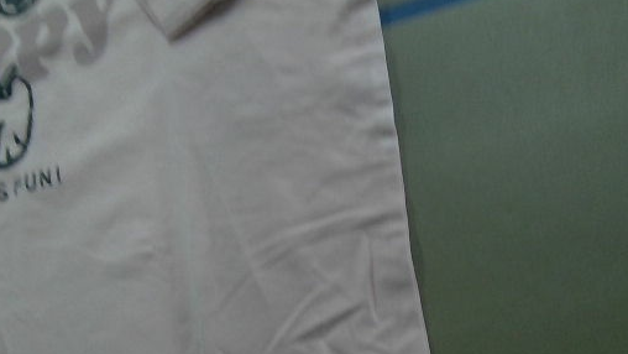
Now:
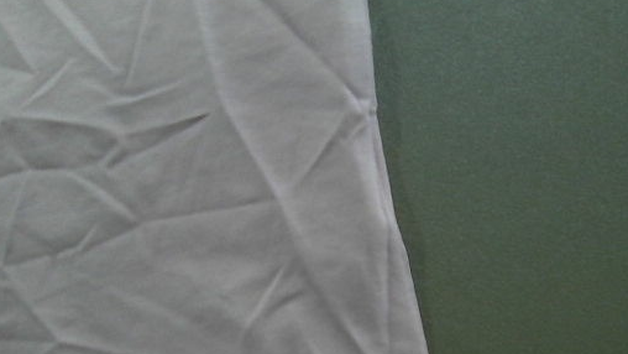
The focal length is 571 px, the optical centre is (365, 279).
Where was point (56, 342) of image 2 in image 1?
out of view
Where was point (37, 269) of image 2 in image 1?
out of view
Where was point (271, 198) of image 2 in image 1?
out of view
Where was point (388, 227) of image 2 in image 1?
out of view
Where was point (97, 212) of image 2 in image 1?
out of view
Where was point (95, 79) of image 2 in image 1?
out of view
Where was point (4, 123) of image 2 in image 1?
out of view
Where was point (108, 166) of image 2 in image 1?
out of view
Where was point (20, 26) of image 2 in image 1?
out of view
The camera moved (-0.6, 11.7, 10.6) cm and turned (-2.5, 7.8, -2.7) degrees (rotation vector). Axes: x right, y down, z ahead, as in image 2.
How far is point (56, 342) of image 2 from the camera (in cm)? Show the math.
In image 1: out of view, so can't triangulate
Estimated depth: about 16.2 cm
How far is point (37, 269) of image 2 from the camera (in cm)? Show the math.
In image 1: out of view, so can't triangulate
Estimated depth: about 16.3 cm
